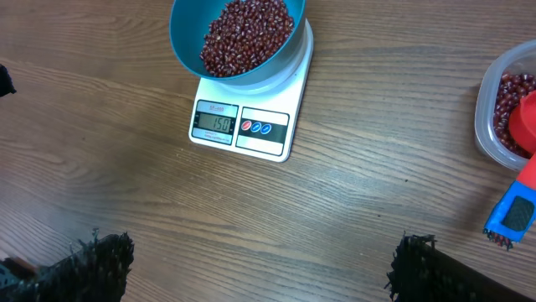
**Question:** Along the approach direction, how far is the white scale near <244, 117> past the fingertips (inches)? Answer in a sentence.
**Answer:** The gripper's remaining advance to be level with the white scale near <244, 117> is 11 in.

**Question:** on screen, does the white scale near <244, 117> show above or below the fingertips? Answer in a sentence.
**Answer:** The white scale near <244, 117> appears above the fingertips in the 2D image.

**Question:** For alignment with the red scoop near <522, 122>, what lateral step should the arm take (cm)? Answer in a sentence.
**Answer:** The lateral offset of the red scoop near <522, 122> from the gripper fingertips is 22 cm to the right.

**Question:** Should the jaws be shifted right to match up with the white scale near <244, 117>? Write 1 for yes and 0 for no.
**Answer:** 0

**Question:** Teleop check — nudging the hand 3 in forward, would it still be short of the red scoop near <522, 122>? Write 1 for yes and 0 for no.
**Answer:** 1

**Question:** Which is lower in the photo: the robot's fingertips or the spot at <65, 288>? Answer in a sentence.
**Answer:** In the photo, the spot at <65, 288> appears lower than the robot's fingertips.

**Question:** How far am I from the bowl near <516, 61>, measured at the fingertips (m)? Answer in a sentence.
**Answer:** Measured at the fingertips, my distance to the bowl near <516, 61> is 0.29 m.

